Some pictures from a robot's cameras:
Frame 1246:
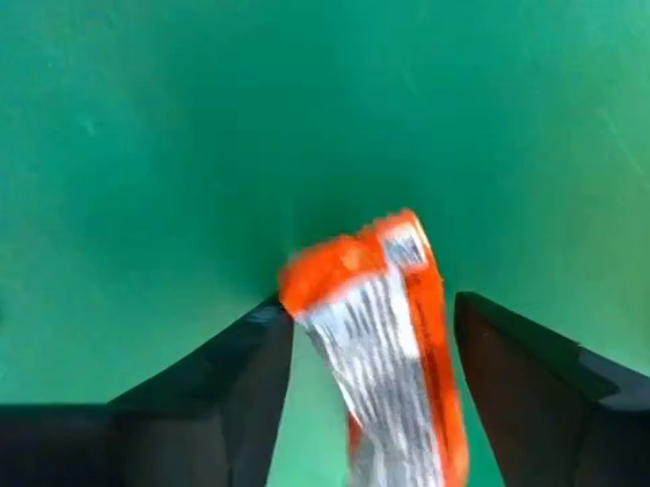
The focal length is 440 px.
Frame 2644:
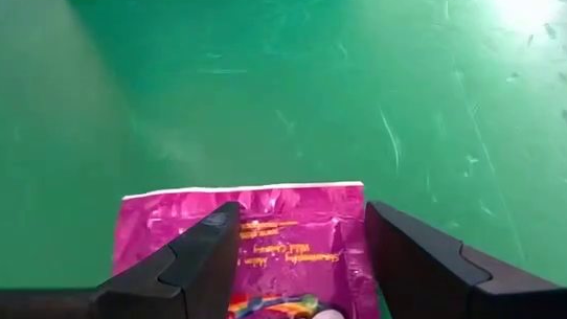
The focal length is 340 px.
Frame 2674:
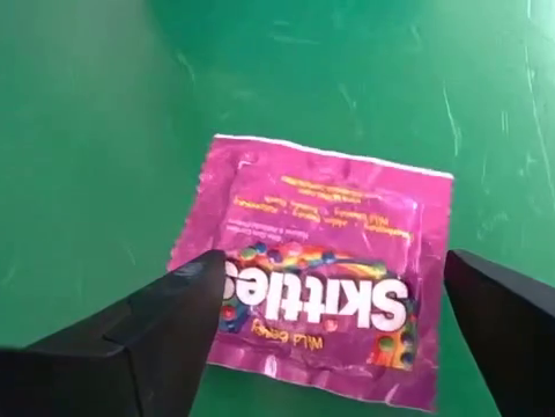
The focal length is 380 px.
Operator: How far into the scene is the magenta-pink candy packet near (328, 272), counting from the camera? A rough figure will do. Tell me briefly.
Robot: Looks like 0.10 meters.
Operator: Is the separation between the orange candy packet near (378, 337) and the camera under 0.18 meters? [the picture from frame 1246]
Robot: Yep.
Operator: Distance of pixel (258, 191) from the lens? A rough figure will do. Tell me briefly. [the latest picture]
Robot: That's 0.11 meters.
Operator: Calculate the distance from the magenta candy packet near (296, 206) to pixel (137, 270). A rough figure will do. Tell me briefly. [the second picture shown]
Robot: About 0.06 meters, straight-line.
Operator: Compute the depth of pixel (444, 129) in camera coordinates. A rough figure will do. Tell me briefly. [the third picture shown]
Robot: I'd say 0.13 meters.
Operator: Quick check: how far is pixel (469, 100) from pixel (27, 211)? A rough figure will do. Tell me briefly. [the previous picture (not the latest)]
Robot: Estimated: 0.16 meters.
